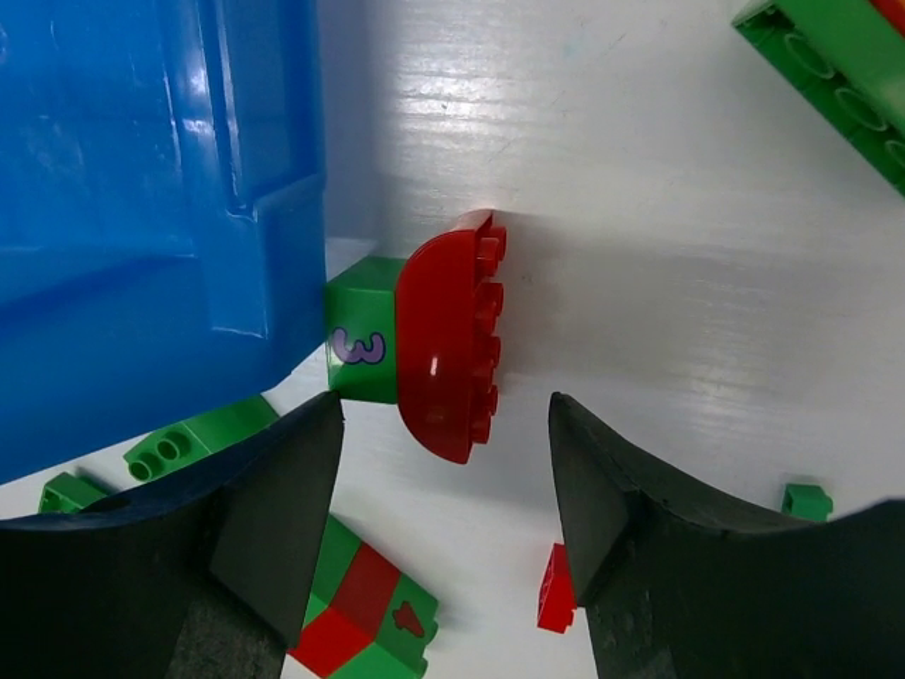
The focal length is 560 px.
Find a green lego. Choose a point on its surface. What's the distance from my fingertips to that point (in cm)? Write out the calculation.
Where the fingertips would meet: pixel (443, 406), depth ≈ 14.9 cm
Green lego: pixel (180, 444), depth ≈ 18.2 cm
Forward = object depth - fingertip depth = 18.2 - 14.9 = 3.3 cm
Right of the fingertips ≈ -8.8 cm
Down from the fingertips ≈ 1.7 cm
Distance = √(forward² + right² + down²) = √(3.3² + (-8.8)² + 1.7²) = 9.6 cm
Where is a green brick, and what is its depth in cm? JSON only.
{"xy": [359, 293], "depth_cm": 13.6}
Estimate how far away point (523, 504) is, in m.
0.189
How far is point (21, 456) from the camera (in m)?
0.096
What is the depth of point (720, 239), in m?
0.147
